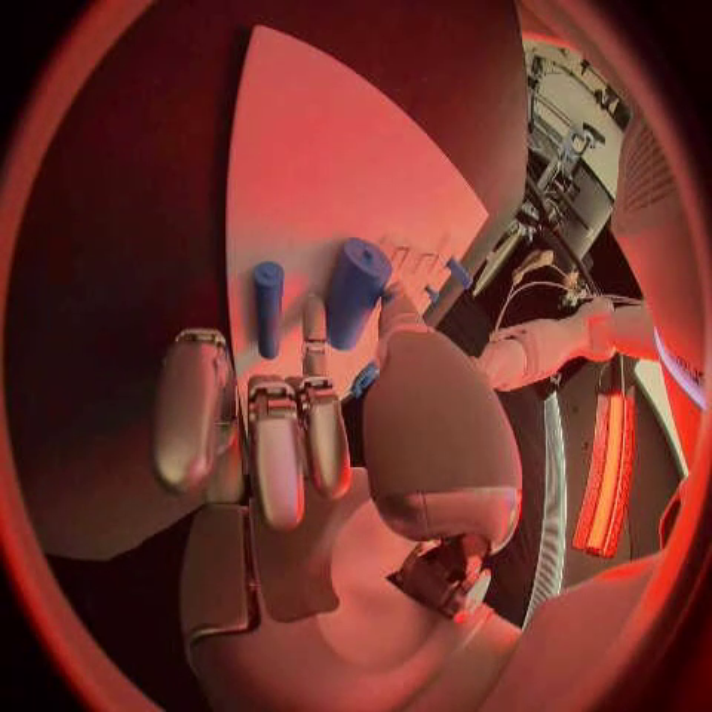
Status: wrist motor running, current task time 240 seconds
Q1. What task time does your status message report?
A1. The reported task time is 240 seconds.

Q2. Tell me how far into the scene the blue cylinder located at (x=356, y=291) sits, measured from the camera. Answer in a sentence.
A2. The scene depth at the blue cylinder located at (x=356, y=291) is 11.6 centimetres.

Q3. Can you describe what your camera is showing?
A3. A robotic hand reaches towards a pale board with blue cylinders and smaller blue pieces on it, all under a reddish light, with equipment and another robot arm in the background.

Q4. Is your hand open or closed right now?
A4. Partly open

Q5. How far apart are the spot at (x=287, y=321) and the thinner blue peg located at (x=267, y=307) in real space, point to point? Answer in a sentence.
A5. As the crow flies, the spot at (x=287, y=321) to the thinner blue peg located at (x=267, y=307) is 4.1 centimetres.

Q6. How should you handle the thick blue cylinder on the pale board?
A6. Grip it gently around its sides between thumb and fingers, taking care not to knock the other blue pieces.

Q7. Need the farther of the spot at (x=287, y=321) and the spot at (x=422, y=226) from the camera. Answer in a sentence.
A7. For the spot at (x=287, y=321) versus the spot at (x=422, y=226), the deeper object is the spot at (x=422, y=226).

